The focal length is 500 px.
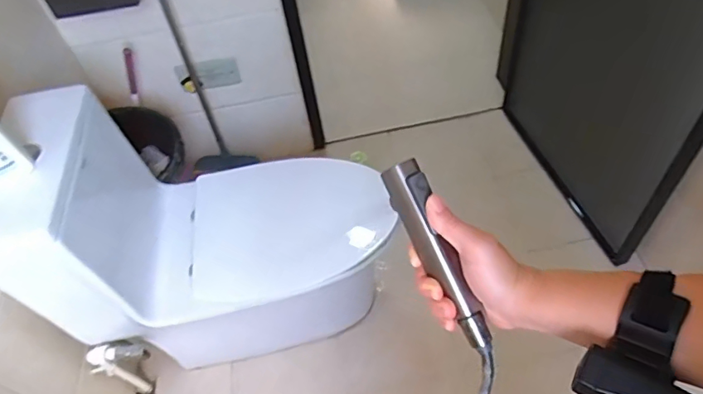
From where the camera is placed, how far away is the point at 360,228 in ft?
3.820

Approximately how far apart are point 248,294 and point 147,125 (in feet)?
1.950

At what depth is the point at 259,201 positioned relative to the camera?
1170 millimetres

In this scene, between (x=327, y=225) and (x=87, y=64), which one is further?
(x=87, y=64)

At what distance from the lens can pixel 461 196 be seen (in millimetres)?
1740

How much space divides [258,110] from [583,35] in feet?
3.407

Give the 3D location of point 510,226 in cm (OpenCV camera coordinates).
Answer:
(51.1, 9.5, 162.4)

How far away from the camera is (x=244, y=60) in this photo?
1517mm

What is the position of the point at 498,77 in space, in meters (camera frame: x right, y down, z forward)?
(0.570, -0.464, 1.957)

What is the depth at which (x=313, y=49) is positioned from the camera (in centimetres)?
225.1

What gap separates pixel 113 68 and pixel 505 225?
1271 mm

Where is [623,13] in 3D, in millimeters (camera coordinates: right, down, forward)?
(757, -512, 1407)

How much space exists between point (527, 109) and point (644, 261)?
0.675 metres

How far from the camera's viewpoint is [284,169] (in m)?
1.204

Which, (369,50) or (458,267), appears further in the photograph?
(369,50)

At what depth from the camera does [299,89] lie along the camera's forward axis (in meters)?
1.659

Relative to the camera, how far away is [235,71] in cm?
153.6

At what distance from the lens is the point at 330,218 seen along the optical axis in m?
1.178

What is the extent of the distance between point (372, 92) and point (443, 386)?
142.8cm

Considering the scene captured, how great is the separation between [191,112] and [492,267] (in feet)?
4.416

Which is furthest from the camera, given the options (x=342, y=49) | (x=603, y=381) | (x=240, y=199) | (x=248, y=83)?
(x=342, y=49)

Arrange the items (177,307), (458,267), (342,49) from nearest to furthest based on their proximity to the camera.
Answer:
(458,267), (177,307), (342,49)

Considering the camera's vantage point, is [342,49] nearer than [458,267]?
No
